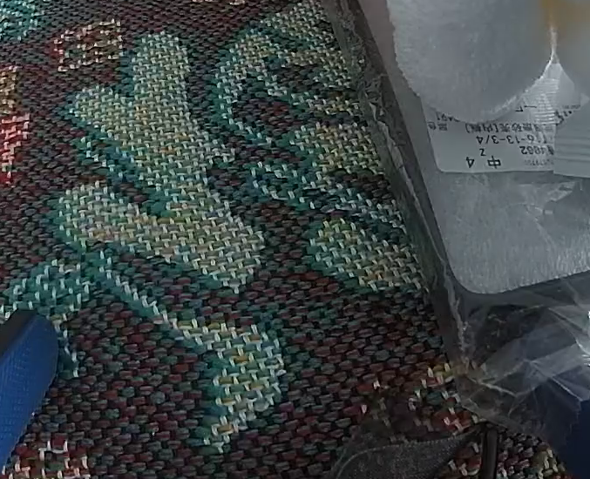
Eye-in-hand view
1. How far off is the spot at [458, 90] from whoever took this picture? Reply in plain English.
About 103 mm from the camera.
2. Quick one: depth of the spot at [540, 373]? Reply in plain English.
Looks like 106 mm.
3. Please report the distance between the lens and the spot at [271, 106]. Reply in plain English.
It's 145 mm away.
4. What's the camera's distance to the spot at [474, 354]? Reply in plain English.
I'd say 113 mm.
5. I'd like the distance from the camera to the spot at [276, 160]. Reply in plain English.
137 mm.
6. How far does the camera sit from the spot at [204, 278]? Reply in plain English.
Estimated at 121 mm.
